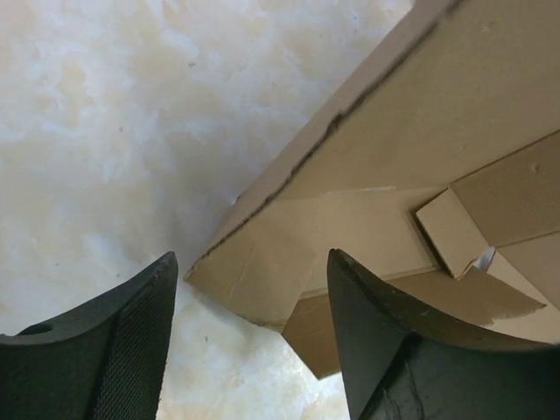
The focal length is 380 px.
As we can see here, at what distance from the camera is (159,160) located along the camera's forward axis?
8.31 inches

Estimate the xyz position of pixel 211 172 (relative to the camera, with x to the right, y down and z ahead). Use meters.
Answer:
(-0.041, -0.022, 0.224)

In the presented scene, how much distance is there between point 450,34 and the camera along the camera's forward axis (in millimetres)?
115

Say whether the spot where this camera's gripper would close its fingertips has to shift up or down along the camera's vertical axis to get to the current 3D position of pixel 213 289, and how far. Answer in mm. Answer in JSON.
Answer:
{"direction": "down", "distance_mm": 22}

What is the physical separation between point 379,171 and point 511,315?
0.392ft

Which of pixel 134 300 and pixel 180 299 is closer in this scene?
pixel 134 300

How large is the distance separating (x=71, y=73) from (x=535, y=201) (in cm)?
30.2

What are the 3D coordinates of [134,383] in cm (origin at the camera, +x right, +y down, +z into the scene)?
(-3.3, 4.0, 8.4)

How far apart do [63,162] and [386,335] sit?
0.590 feet

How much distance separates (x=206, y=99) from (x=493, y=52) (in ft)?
0.51

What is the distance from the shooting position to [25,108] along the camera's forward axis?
0.19 metres

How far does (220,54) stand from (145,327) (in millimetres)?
202

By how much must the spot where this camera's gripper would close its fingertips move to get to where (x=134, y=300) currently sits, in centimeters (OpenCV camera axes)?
(-2.6, 0.3, -5.7)

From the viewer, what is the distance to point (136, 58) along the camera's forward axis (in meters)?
0.22

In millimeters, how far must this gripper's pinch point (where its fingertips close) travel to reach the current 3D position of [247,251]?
61

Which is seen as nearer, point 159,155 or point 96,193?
point 96,193

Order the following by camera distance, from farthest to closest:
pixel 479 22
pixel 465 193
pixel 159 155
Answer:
1. pixel 465 193
2. pixel 159 155
3. pixel 479 22

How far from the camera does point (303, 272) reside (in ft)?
0.72

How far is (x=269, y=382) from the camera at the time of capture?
0.689 feet

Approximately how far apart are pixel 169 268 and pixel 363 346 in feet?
0.22

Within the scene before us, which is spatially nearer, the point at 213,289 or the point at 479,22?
the point at 479,22

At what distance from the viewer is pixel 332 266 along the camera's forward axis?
0.13 metres

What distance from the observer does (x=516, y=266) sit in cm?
30.1

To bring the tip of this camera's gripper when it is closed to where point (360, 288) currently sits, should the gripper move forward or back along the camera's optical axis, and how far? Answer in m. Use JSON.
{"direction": "back", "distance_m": 0.044}

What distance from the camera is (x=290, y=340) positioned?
7.55 inches

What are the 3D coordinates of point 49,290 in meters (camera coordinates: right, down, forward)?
(-0.110, 0.038, 0.172)

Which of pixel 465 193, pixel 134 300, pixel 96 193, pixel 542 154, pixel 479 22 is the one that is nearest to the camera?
pixel 134 300
